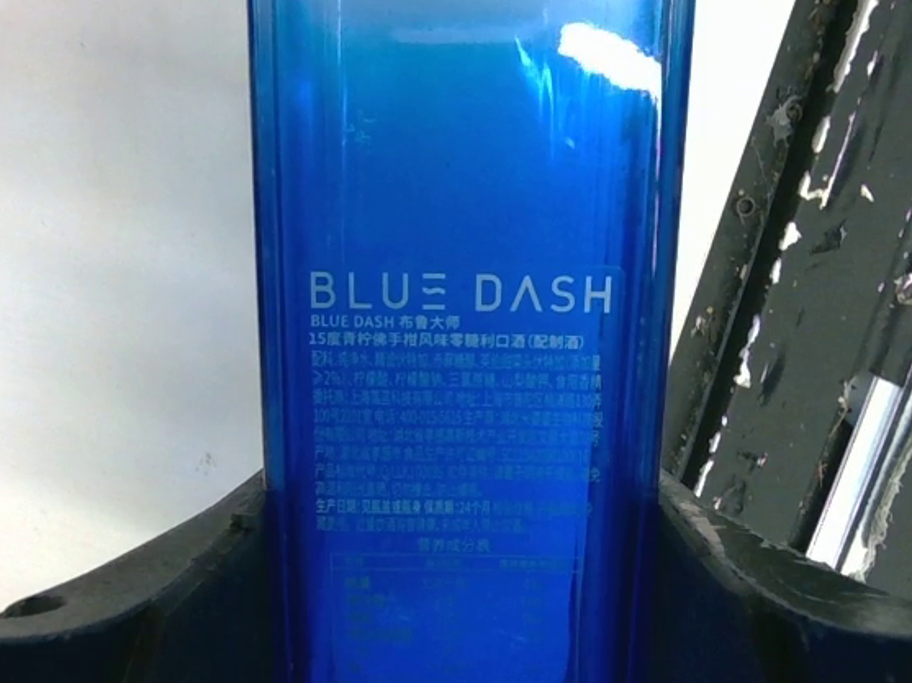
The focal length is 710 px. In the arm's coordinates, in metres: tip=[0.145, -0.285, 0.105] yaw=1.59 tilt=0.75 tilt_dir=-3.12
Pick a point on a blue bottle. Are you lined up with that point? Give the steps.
Blue bottle: pixel (472, 100)
Going straight down, the gripper lands at: (462, 462)
Error right in the picture ≈ 0.002 m
Error up in the picture ≈ 0.061 m
Picture right, in the arm's axes = (cos(yaw), sin(yaw)) = (cos(1.59), sin(1.59)) = (-0.019, 1.000)
Picture up, in the arm's axes = (-sin(yaw), cos(yaw)) = (-1.000, -0.019)
Move = error right · picture right + error up · picture up = 0.002 · (-0.019, 1.000) + 0.061 · (-1.000, -0.019) = (-0.061, 0.001) m
Goal = tip + move = (0.145, -0.285) + (-0.061, 0.001) = (0.084, -0.284) m
Distance to move = √((-0.061)² + 0.001²) = 0.061 m
Lined up (within 0.02 m)? 0.061 ≥ 0.02, so no
